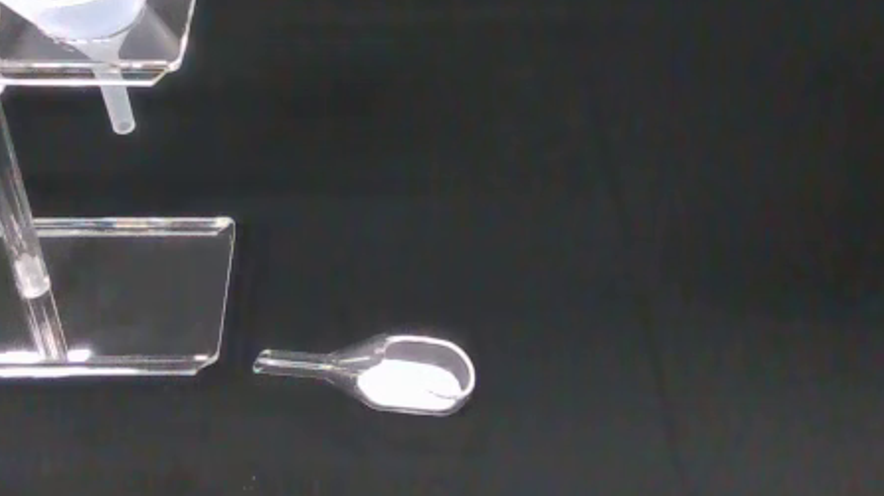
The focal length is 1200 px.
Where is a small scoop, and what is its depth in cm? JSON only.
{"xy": [390, 372], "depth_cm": 58.8}
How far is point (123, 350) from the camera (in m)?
0.60
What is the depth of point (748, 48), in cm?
78.8
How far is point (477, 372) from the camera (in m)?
0.59
